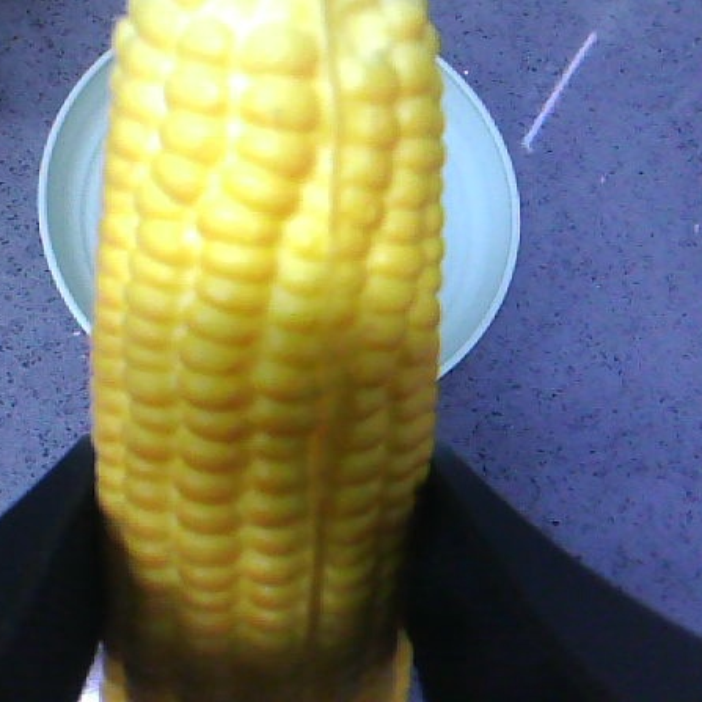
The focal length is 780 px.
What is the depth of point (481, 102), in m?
0.339
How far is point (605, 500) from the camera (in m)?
0.311
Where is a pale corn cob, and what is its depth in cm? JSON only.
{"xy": [267, 316], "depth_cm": 8.3}
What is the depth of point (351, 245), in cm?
8.3
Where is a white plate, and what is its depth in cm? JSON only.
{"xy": [479, 184], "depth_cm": 33.9}
